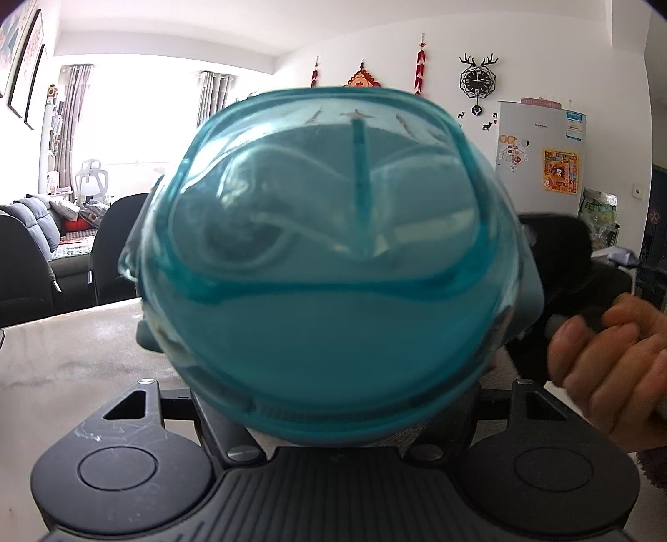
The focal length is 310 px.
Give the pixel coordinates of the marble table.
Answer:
[62,354]

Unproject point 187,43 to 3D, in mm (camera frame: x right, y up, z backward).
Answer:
(-1778, 2832, -2461)

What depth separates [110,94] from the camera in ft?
8.649

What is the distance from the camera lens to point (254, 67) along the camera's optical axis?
311.5cm

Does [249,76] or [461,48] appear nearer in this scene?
[461,48]

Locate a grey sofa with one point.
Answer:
(37, 225)

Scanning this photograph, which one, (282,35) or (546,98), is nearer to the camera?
(546,98)

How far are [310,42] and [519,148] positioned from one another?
2.805 meters

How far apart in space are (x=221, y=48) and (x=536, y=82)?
341.7 centimetres

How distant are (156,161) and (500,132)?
4.076m

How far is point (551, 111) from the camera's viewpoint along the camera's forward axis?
1.201 m

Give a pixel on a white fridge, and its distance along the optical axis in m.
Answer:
[542,167], 1.337 m

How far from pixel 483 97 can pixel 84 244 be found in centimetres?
321.7

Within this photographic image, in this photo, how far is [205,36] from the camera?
98.03 inches

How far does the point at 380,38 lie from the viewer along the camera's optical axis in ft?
7.388

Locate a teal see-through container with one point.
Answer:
(333,258)

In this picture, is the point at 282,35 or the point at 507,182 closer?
the point at 507,182

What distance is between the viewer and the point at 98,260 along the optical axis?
0.741 m

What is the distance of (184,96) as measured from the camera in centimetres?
334.9

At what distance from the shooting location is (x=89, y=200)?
247.7 centimetres

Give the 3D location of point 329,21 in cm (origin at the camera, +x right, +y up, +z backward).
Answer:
(-10.0, 267.2, -228.4)
